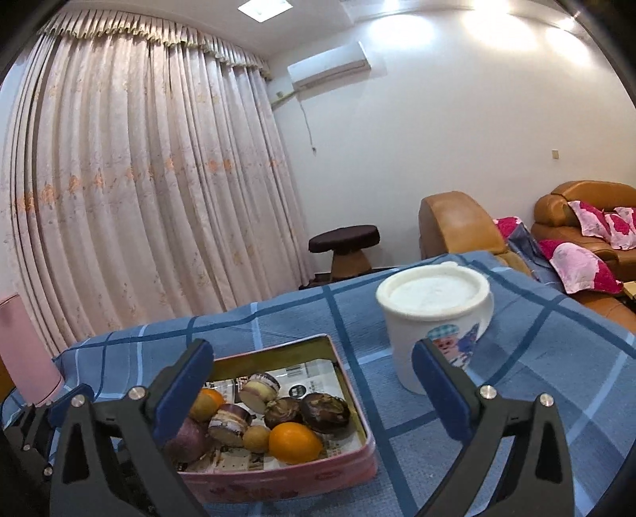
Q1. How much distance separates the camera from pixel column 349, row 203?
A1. It's 237 cm away.

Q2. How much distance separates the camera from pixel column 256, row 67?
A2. It's 185 cm away.

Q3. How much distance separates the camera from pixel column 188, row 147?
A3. It's 127 cm away.

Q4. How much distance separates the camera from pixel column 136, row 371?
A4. It's 29 cm away.

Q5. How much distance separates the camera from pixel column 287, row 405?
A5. It's 19 cm away.

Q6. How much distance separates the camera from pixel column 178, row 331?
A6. It's 32 cm away.

